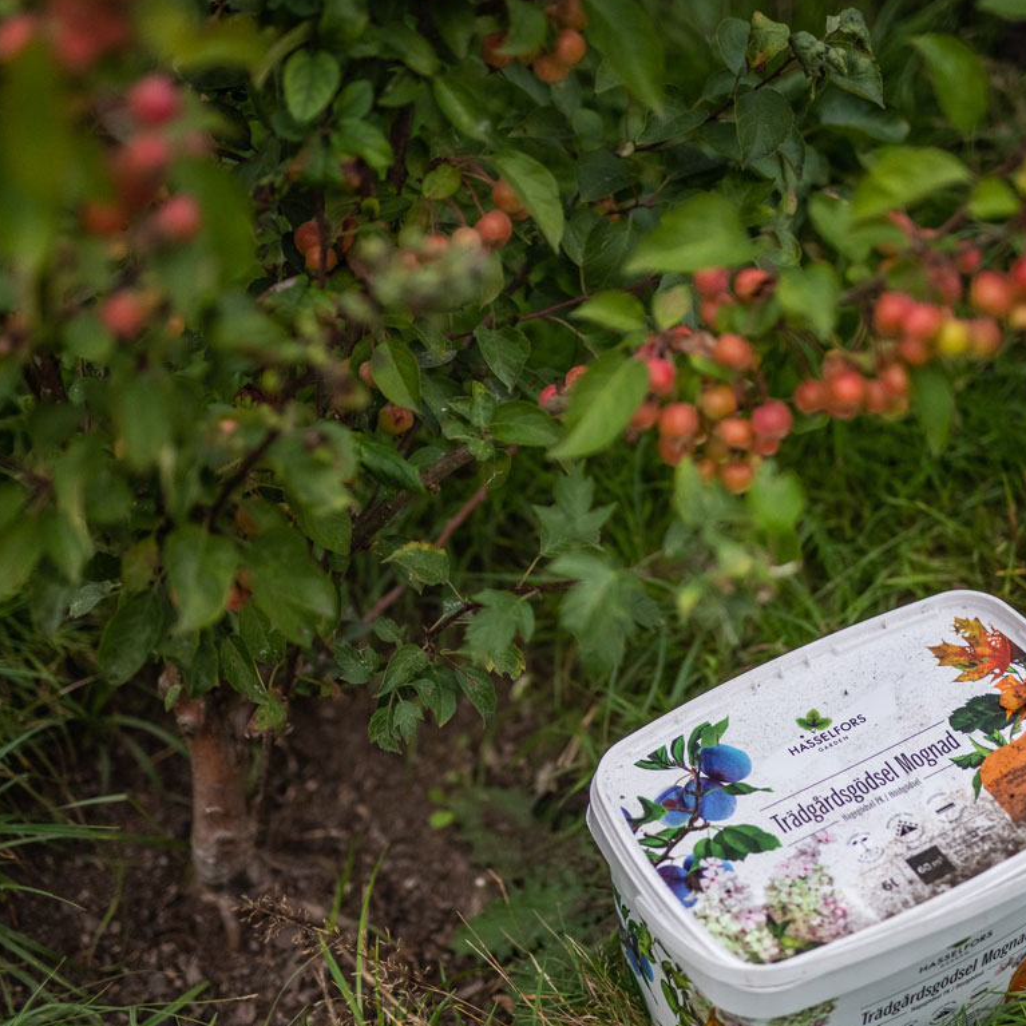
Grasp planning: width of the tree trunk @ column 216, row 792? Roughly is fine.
Around 3 centimetres across.
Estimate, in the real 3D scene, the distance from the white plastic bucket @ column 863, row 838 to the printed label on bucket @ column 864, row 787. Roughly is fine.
Looks like 3 centimetres.
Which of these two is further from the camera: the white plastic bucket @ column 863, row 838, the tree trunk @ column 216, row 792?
Looks like the tree trunk.
